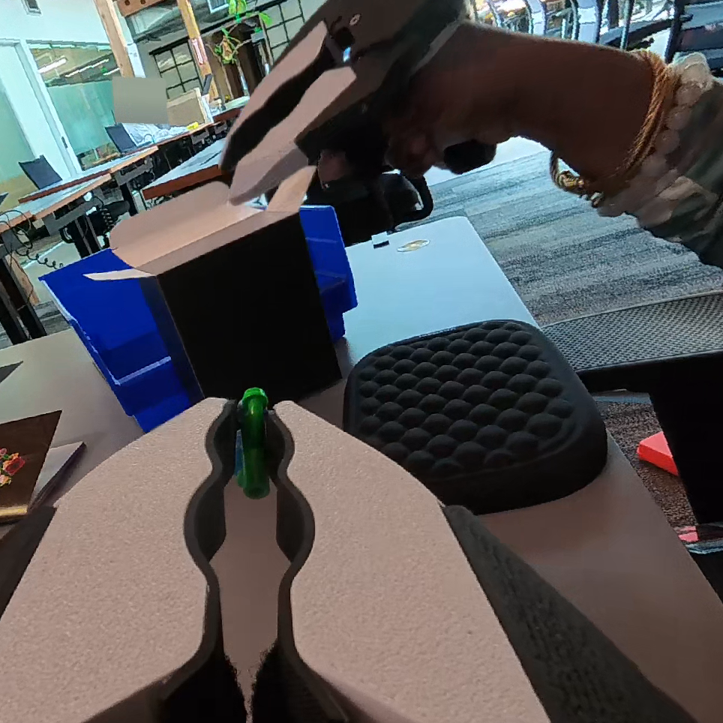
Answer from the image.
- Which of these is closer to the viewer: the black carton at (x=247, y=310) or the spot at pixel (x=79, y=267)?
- The black carton at (x=247, y=310)
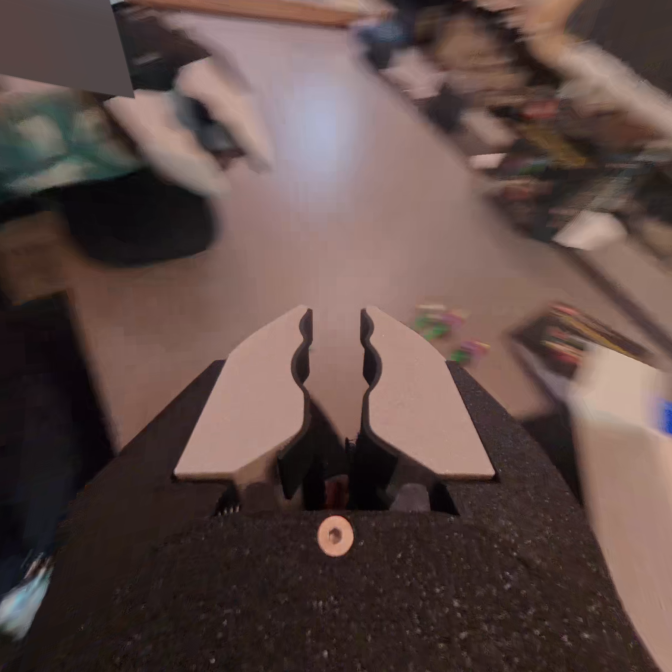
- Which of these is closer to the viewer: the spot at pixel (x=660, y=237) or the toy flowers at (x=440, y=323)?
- The toy flowers at (x=440, y=323)
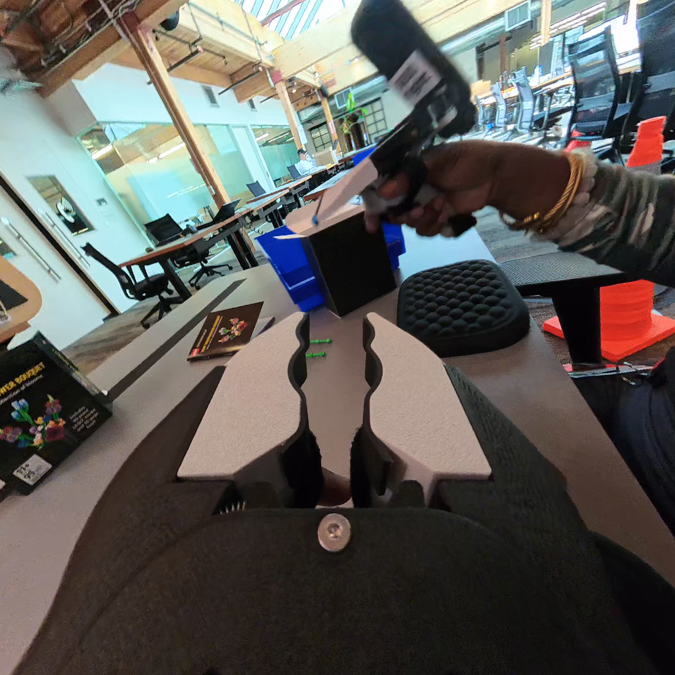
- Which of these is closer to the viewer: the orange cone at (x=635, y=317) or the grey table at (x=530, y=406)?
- The grey table
